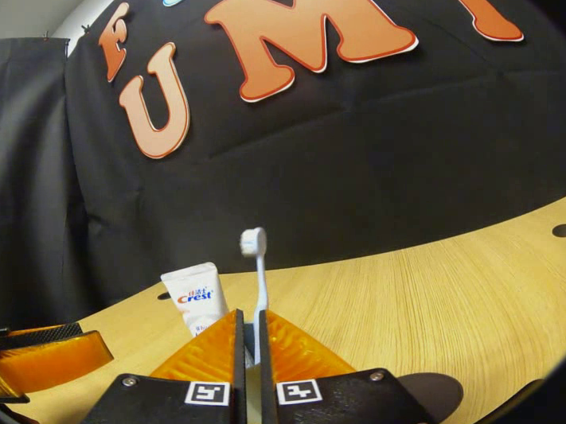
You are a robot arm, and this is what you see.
depth from camera for point column 395, row 155
In m, please. Number only. 0.423
What's the spatial distance between point column 37, row 174 and point column 422, row 171? In m, please. Number only. 1.193
I'm wondering how far point column 355, row 305 is from point column 321, row 179. In m, please. Number only. 0.273
From the camera's point of view, which is nearer: point column 422, row 171 or point column 37, row 174? point column 422, row 171
Depth to point column 321, row 179, please. In m, please. Number only. 0.497
